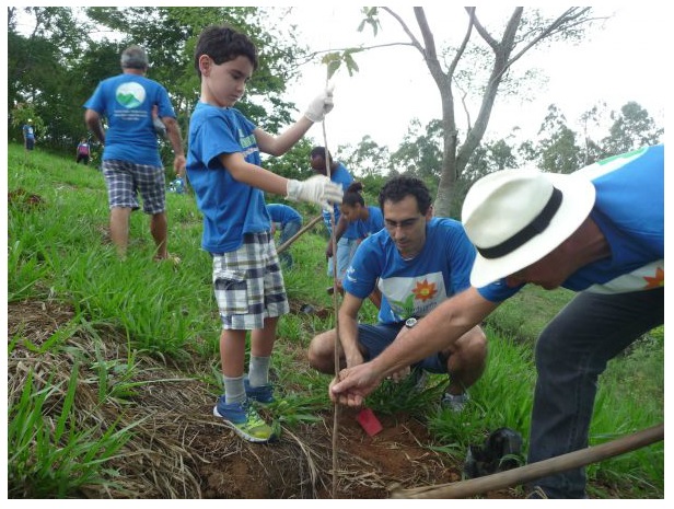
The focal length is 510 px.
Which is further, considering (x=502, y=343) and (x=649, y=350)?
(x=649, y=350)

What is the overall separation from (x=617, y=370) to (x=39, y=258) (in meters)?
4.05

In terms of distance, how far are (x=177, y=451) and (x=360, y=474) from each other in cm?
70

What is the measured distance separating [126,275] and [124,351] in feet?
2.01

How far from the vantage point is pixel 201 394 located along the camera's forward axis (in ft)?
7.41

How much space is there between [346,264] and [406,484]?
2.87 m

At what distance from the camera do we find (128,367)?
6.84 ft

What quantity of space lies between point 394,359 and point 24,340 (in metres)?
1.39

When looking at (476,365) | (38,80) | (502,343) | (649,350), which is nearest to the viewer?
(476,365)

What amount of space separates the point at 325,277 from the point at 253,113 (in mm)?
9601

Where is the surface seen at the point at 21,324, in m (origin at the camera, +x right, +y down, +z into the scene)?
(-1.32, 0.29, 2.15)

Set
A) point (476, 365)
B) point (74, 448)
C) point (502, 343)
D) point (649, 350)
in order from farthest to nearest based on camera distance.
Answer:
point (649, 350), point (502, 343), point (476, 365), point (74, 448)

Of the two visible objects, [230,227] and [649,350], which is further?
[649,350]

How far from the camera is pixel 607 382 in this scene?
3021 millimetres

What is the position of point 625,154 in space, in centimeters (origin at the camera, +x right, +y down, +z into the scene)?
(89, -31, 158)

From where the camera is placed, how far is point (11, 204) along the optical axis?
11.3ft

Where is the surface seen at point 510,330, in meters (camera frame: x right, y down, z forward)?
(1.72, 0.75, 5.10)

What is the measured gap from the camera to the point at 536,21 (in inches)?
220

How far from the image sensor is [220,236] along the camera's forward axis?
78.4 inches

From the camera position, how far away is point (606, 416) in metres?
2.32

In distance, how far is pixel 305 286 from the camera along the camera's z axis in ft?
14.5

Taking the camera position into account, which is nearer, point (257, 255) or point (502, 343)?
point (257, 255)

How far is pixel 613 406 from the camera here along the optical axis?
2506 millimetres
